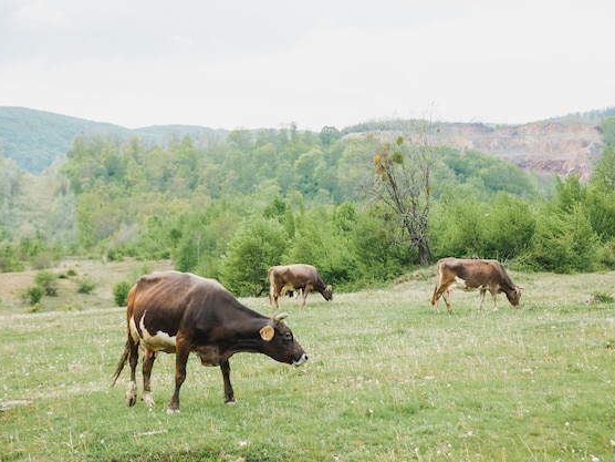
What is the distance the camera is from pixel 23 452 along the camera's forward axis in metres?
9.61

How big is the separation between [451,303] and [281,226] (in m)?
37.5

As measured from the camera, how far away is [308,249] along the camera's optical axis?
60.1 metres

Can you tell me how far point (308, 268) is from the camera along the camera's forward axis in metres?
30.8

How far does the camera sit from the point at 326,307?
29.5 meters

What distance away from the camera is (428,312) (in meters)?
24.3

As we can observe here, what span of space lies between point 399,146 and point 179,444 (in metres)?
46.9

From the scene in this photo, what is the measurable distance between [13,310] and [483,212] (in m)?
50.0

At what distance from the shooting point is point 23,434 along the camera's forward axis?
10.6m

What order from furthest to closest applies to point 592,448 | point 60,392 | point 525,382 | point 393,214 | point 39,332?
point 393,214 > point 39,332 > point 60,392 > point 525,382 > point 592,448

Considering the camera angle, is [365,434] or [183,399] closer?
[365,434]

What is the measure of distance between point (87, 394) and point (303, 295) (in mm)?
17761

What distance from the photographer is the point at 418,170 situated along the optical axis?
53097 millimetres

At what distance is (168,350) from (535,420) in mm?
6991

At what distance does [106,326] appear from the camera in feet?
92.6

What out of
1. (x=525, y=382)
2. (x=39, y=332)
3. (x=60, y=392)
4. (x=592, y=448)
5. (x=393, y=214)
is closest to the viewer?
(x=592, y=448)

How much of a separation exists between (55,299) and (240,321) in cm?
6897

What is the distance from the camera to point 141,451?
9.11m

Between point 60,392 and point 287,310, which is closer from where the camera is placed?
point 60,392

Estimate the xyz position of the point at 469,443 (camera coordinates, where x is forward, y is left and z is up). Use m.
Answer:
(8.64, -2.39, -3.13)

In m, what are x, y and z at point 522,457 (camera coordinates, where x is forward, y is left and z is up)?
(8.04, -2.96, -3.10)

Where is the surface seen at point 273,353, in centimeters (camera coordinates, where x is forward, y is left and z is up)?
(1183, 67, -246)
